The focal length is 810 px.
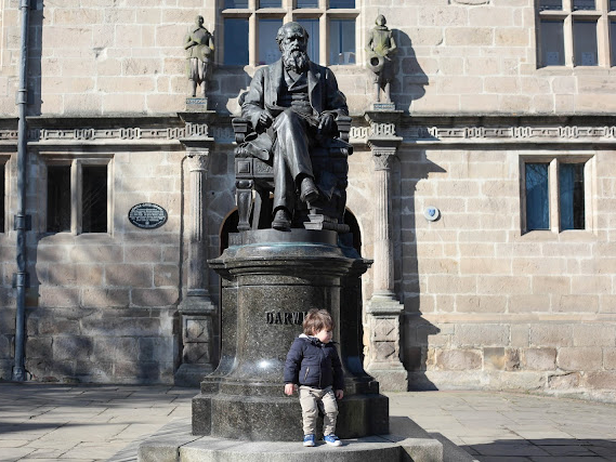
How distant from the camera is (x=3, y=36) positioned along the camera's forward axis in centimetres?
1342

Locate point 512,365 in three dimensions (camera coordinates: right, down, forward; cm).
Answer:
(319, 209, 1263)

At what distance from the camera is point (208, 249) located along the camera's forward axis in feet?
42.7

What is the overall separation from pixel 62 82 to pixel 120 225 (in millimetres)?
2570

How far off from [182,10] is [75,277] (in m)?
4.72

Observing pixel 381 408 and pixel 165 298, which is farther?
pixel 165 298

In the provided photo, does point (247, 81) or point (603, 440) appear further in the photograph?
point (247, 81)

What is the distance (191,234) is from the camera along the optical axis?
1292cm

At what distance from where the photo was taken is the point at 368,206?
43.1 feet

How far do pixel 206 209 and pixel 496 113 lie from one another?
16.2 feet

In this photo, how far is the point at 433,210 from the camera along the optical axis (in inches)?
513

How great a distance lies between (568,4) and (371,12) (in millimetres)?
3317

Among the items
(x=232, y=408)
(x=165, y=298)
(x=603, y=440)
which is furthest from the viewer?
(x=165, y=298)

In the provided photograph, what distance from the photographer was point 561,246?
13.0 m

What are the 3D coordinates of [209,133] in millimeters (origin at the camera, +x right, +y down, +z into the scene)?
(-1586, -1568, 13034)

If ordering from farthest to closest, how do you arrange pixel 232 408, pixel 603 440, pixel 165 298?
1. pixel 165 298
2. pixel 603 440
3. pixel 232 408

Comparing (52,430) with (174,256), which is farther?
(174,256)

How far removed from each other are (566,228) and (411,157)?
2794 millimetres

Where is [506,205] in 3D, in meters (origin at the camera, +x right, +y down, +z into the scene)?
(3.19, -0.42, 13.04)

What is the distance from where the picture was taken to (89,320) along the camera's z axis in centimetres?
1284

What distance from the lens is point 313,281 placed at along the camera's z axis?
6028 mm

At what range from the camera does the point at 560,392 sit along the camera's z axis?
1261 cm

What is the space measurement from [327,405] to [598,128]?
30.5 feet
